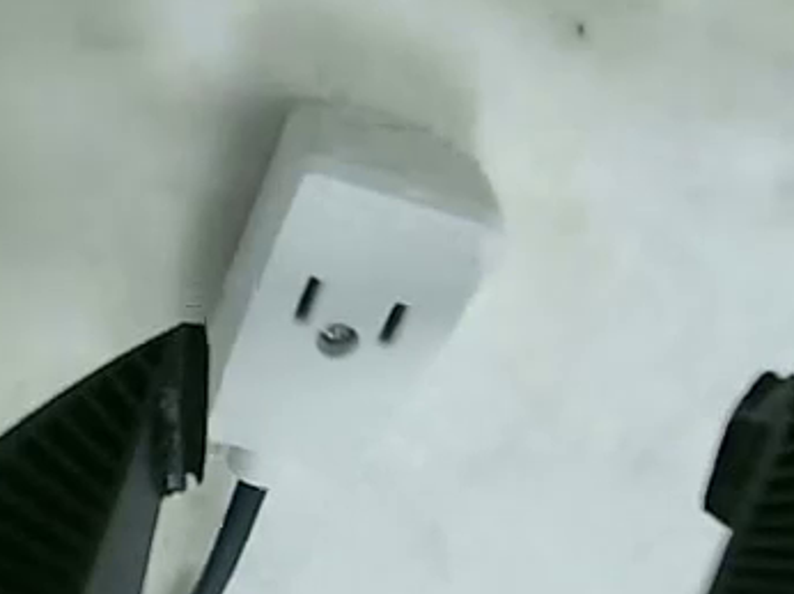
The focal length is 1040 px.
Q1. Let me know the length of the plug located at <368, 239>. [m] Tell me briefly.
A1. 0.061 m or so.

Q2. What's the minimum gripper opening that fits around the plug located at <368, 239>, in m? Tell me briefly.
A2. That'd be about 0.034 m.

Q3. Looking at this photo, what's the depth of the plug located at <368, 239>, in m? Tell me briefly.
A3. I'd estimate 0.149 m.

